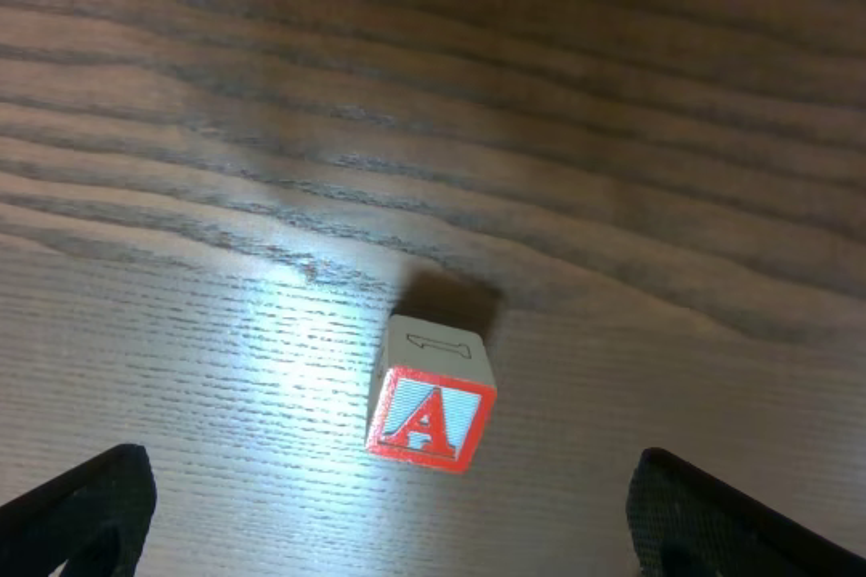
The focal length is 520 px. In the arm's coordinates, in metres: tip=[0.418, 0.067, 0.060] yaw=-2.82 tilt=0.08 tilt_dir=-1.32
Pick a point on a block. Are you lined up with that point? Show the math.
Block: pixel (433, 382)
Spot straight below the gripper: (380, 349)
Gap right in the picture ≈ 0.014 m
Gap up in the picture ≈ -0.006 m
Picture right, in the arm's axes = (cos(yaw), sin(yaw)) = (cos(-2.82), sin(-2.82)) = (-0.949, -0.316)
Picture up, in the arm's axes = (-sin(yaw), cos(yaw)) = (0.316, -0.949)
Move = gap right * picture right + gap up * picture up = 0.014 * (-0.949, -0.316) + (-0.006) * (0.316, -0.949) = (-0.015, 0.001) m
Goal = tip + move = (0.418, 0.067) + (-0.015, 0.001) = (0.403, 0.068) m
Distance to move = sqrt((-0.015)^2 + 0.001^2) = 0.015 m
Lined up (within 0.02 m)? 0.015 < 0.02, so yes
